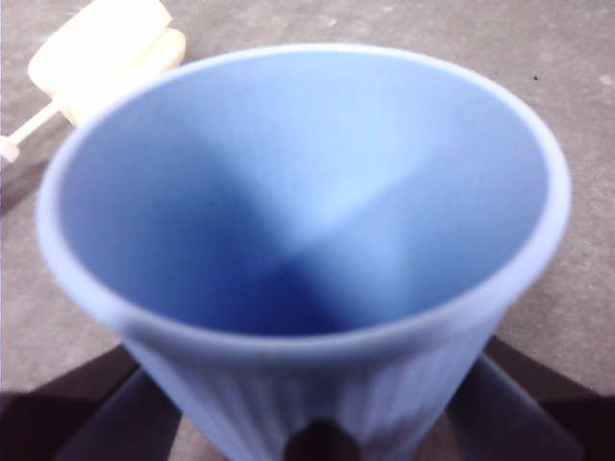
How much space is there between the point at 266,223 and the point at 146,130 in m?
0.040

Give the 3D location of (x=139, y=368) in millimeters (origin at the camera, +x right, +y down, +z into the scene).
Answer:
(-34, 27, 84)

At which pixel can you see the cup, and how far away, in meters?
[307, 192], 0.113 meters

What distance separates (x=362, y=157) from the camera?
0.105 m

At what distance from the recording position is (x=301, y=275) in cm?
12.9

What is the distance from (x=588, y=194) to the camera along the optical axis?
0.613ft

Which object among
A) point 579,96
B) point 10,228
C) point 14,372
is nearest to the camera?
point 14,372

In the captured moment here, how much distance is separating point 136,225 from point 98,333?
100mm

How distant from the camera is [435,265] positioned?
102mm

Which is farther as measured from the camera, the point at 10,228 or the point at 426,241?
the point at 10,228

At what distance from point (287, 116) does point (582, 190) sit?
151 mm

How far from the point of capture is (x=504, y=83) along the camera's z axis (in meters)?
0.235

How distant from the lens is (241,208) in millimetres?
111

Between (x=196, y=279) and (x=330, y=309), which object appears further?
(x=330, y=309)

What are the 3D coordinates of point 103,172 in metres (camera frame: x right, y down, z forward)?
(-0.039, -0.010, 0.079)

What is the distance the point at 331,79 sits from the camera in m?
0.095

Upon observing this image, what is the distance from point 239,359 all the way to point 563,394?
0.055 meters

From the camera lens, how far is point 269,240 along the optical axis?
0.394 ft
